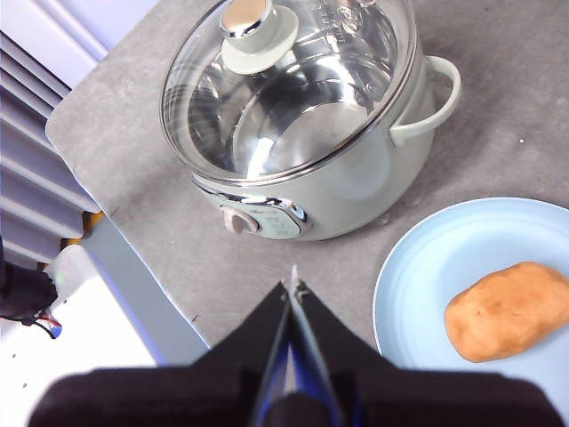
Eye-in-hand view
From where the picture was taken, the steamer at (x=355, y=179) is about 33 centimeters away.
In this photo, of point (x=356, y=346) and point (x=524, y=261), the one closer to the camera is point (x=356, y=346).
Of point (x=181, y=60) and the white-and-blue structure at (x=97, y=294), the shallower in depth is point (x=181, y=60).
